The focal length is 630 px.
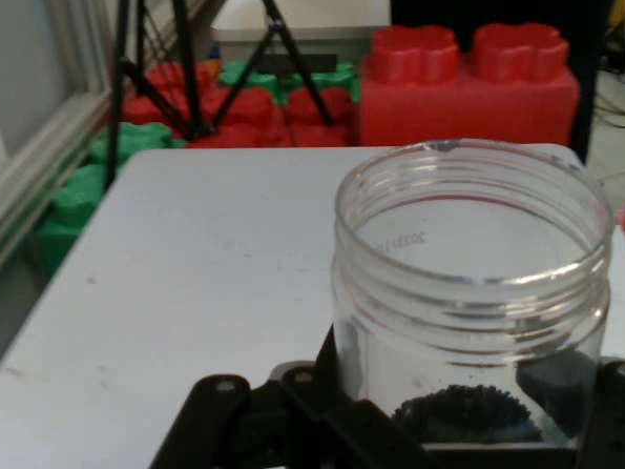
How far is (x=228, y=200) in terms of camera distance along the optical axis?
0.772 metres

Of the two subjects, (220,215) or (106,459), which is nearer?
(106,459)

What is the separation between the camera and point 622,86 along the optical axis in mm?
2431

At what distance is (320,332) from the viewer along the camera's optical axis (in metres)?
0.572

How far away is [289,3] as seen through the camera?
4.746 feet

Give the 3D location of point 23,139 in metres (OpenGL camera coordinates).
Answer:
(-0.435, 0.144, -0.972)

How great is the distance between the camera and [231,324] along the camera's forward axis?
1.928ft

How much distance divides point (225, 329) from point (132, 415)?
0.371 ft

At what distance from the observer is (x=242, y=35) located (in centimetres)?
133.7

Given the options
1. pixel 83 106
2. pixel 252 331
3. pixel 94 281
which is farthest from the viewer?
pixel 83 106

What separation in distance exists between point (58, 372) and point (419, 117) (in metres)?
0.585

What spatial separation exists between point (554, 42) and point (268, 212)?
469mm

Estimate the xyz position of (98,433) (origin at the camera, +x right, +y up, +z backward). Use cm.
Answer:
(-16.3, -15.2, -49.1)

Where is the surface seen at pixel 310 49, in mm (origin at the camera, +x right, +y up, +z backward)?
(-4, 383, -1321)

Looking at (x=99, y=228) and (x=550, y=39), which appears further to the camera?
(x=550, y=39)

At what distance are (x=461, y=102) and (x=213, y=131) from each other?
0.393m

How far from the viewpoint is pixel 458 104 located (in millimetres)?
889

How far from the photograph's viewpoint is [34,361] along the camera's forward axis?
1.835 ft

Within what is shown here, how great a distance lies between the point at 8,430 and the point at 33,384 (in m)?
0.047

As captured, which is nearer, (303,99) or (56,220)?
(56,220)

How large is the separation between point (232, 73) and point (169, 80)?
0.124 metres

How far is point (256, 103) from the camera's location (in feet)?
3.716

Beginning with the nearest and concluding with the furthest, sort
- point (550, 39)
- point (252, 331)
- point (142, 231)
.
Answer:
point (252, 331)
point (142, 231)
point (550, 39)
